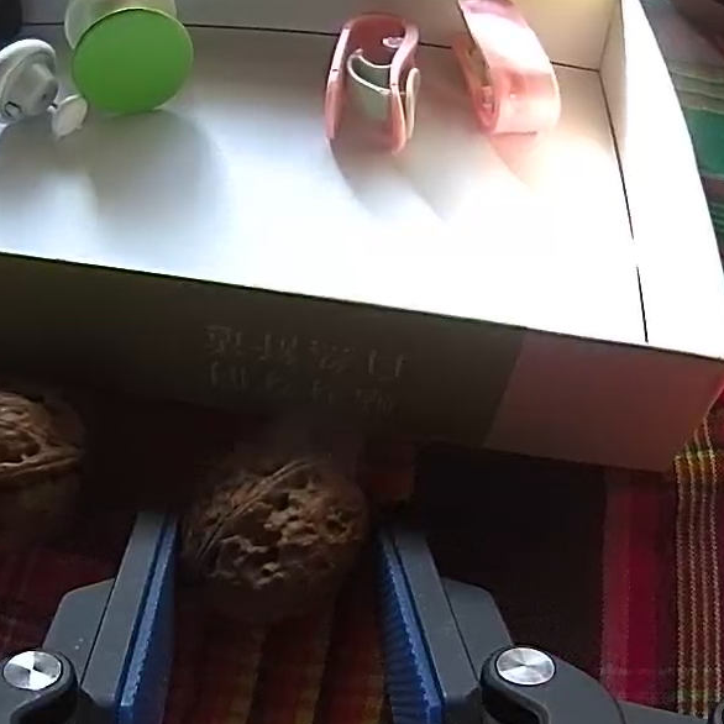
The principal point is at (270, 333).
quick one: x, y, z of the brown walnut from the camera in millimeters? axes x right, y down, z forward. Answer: (1, 31, 107)
